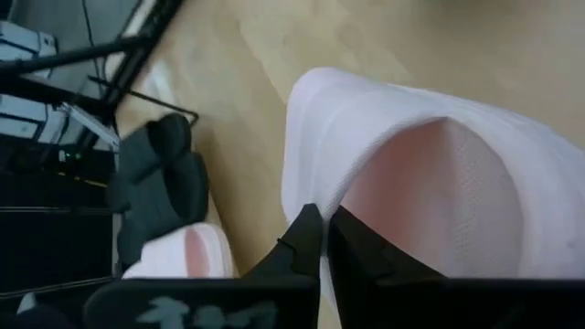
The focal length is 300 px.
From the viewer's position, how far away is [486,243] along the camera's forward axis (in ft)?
0.38

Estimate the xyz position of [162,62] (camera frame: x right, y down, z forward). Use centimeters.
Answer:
(-29.6, -23.1, 66.0)

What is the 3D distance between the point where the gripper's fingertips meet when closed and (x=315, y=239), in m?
0.03

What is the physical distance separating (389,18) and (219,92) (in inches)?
11.85

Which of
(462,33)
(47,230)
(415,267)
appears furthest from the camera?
(47,230)

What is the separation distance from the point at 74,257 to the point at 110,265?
23.8 centimetres

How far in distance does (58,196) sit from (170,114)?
7.697 feet

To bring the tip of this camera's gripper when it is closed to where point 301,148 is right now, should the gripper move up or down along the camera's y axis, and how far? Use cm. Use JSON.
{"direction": "up", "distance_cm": 2.6}

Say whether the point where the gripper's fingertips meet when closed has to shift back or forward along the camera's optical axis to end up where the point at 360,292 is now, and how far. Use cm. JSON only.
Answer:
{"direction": "back", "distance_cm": 4.4}

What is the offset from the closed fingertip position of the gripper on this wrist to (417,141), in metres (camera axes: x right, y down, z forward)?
(0.042, -0.029, 0.016)

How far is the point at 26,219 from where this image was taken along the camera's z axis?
1989mm

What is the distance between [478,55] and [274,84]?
259mm

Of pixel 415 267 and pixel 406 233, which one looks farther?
pixel 406 233

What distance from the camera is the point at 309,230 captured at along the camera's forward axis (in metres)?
0.08

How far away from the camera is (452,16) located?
29.3 cm

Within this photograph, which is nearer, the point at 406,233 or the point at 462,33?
the point at 406,233

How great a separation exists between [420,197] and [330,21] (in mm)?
326

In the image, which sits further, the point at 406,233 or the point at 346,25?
the point at 346,25

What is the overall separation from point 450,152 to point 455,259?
47 millimetres

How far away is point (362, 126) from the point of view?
9.5 cm

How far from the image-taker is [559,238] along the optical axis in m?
0.10

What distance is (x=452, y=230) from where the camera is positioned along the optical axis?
126mm

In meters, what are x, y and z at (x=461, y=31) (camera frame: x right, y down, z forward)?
(0.164, -0.131, 0.287)

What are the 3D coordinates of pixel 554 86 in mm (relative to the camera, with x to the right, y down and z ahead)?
(212, -65, 238)

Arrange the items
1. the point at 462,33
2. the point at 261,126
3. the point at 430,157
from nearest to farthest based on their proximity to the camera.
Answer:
the point at 430,157 < the point at 462,33 < the point at 261,126

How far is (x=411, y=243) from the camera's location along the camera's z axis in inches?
5.42

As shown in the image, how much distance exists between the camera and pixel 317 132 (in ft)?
0.39
